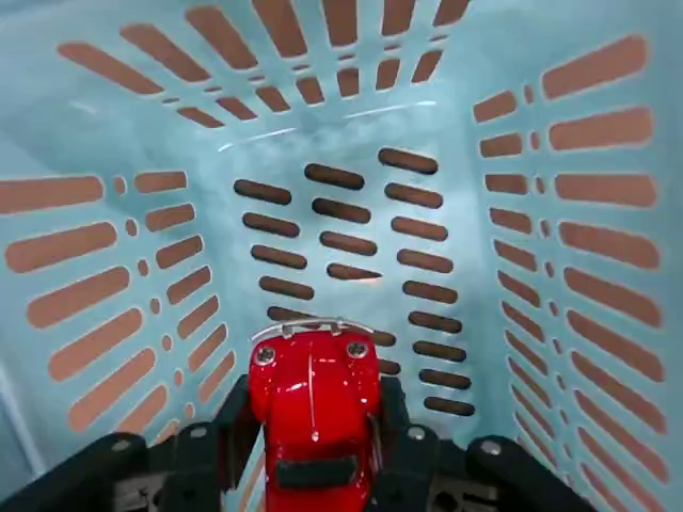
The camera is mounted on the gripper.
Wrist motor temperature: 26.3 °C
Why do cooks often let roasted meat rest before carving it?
Resting helps the meat keep more of its juices when it is cut.
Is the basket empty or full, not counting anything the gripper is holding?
Empty
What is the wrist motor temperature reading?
26.3 °C
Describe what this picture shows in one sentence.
A black gripper holds a red toy car over a light blue plastic basket with slotted sides and a slotted bottom.
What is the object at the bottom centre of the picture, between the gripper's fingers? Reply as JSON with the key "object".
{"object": "red toy car"}
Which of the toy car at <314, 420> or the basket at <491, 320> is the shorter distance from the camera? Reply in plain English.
Of the toy car at <314, 420> and the basket at <491, 320>, the one in front from the camera's view is the toy car.
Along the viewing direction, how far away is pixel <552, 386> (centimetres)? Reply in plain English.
Pixel <552, 386> is at a depth of 20.9 centimeters.
